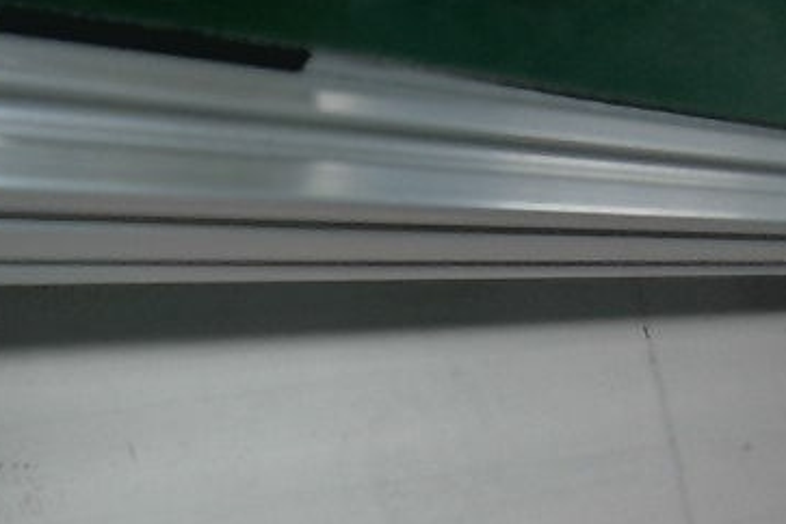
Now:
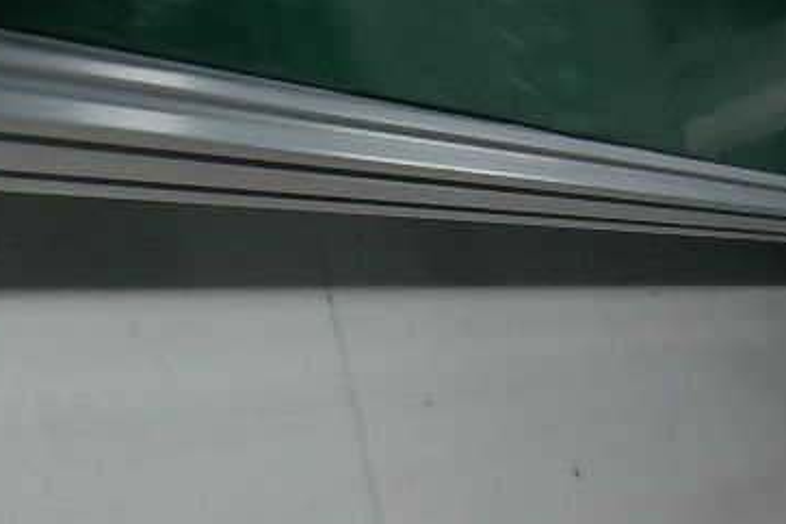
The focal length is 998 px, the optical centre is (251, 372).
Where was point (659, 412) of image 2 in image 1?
out of view
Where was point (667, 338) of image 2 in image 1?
out of view
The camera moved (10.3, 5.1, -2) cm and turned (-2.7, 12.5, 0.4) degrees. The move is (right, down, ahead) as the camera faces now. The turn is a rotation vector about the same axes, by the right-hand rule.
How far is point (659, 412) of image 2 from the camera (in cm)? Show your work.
In image 1: out of view, so can't triangulate
Depth ~ 92.2 cm
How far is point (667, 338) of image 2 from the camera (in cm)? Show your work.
In image 1: out of view, so can't triangulate
Depth ~ 96.9 cm
